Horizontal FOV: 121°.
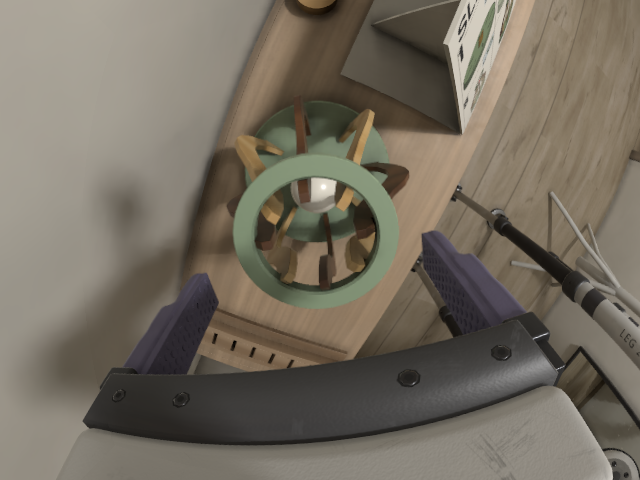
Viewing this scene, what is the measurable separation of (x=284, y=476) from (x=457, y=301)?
8.7 cm

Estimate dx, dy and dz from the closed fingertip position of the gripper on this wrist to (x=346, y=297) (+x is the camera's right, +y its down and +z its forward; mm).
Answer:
(21, 24, 54)

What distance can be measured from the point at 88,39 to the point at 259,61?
11.78 inches

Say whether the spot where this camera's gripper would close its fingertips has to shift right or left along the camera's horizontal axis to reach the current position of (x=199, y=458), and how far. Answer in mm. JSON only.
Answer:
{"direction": "left", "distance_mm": 19}

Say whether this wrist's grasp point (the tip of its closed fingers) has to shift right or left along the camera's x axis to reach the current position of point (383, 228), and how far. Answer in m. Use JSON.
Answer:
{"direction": "right", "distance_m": 0.043}

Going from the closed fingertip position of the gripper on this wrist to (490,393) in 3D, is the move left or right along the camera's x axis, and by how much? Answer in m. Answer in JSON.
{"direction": "right", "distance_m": 0.035}

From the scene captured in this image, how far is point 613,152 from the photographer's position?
1.04 meters

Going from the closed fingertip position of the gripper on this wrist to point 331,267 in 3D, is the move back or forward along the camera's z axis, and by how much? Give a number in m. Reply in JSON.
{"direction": "forward", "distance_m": 0.110}

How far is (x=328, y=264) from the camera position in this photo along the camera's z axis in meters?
0.23

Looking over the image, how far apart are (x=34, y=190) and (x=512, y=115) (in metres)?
1.41

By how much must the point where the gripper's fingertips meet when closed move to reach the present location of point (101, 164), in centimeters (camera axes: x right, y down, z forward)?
(-13.8, -6.4, 0.4)

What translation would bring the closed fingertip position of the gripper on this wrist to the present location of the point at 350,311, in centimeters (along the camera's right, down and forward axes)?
(5.5, 10.7, 35.8)

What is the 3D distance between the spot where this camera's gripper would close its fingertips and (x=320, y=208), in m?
0.16

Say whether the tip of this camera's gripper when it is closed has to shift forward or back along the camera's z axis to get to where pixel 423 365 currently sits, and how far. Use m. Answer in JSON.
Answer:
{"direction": "back", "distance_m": 0.096}

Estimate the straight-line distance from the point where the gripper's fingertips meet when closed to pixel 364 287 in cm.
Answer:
6.3

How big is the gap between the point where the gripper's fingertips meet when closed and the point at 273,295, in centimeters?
6.5

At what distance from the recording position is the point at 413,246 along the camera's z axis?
46.1cm

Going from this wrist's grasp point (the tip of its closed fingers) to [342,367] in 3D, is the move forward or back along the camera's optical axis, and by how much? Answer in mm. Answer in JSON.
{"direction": "back", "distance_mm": 91}

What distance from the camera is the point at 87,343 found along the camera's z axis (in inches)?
7.82

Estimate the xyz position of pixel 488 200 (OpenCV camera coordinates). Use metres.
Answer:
(0.728, -0.171, 1.168)
